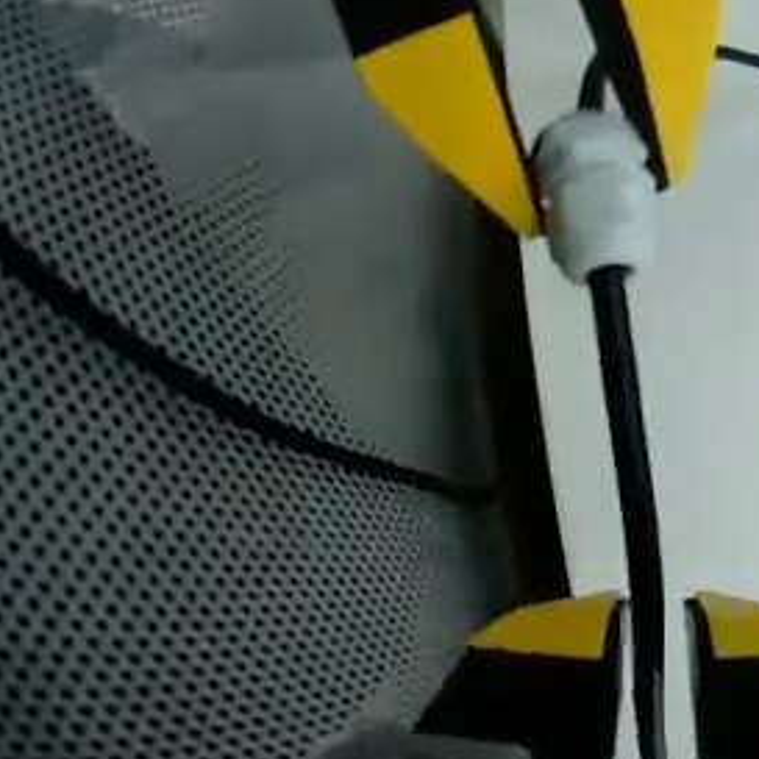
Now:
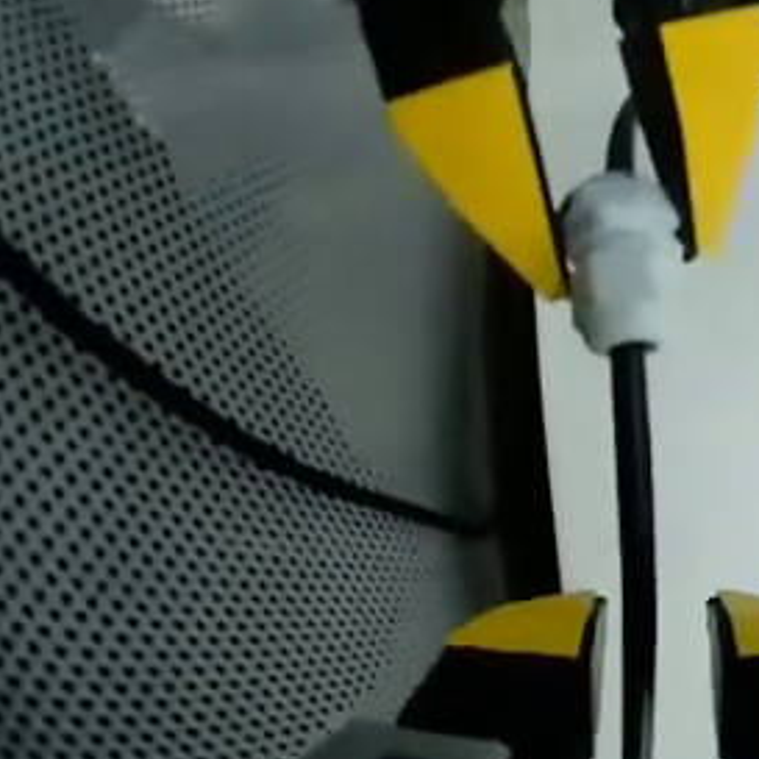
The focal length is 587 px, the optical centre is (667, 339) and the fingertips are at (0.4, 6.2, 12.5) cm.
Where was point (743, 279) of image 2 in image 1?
[728, 242]
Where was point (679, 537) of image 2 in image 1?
[680, 501]
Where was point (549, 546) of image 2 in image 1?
[550, 514]
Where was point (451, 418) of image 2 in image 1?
[446, 393]
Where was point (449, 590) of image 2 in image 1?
[458, 557]
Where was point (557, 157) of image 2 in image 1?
[528, 111]
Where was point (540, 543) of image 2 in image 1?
[542, 515]
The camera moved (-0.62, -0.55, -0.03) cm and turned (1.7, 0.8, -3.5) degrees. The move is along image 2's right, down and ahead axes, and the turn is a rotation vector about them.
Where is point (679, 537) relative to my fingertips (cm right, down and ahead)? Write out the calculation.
In image 1: (680, 501)
Lens distortion: small
With the camera's turn undone = (680, 501) rotated by (-1.7, -0.8, 3.5) degrees = (661, 520)
Disparity in x = 661 - 679 = -18 px
Pixels from centre = 661 - 667 = -6 px
Depth = (focal length * move right - pixels from centre * move ahead) / disparity = (587 * (-0.62) - (-6) * (-0.03)) / (-18) = (-363.94 - 0.18) / (-18) = -364.12 / (-18) = 20.2 cm
Right of the camera ≈ 0.4 cm
Down from the camera ≈ 7.1 cm
From the fingertips = (right, down, depth) - fingertips = (0.4, 7.1, 20.2) - (0.4, 6.2, 12.5) = (0.0, 0.9, 7.7) cm
Between the fingers? no
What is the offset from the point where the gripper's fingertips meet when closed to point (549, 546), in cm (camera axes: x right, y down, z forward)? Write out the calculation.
In image 1: (550, 514)
Lens distortion: small
With the camera's turn undone = (550, 514) rotated by (-1.7, -0.8, 3.5) degrees = (529, 526)
Disparity in x = 529 - 549 = -20 px
Pixels from centre = 529 - 667 = -138 px
Depth = (focal length * move right - pixels from centre * move ahead) / disparity = (587 * (-0.62) - (-138) * (-0.03)) / (-20) = (-363.94 - 4.14) / (-20) = -368.08 / (-20) = 18.4 cm
Right of the camera ≈ -3.9 cm
Down from the camera ≈ 6.9 cm
From the fingertips = (right, down, depth) - fingertips = (-3.9, 6.9, 18.4) - (0.4, 6.2, 12.5) = (-4.3, 0.7, 5.9) cm
Between the fingers? no
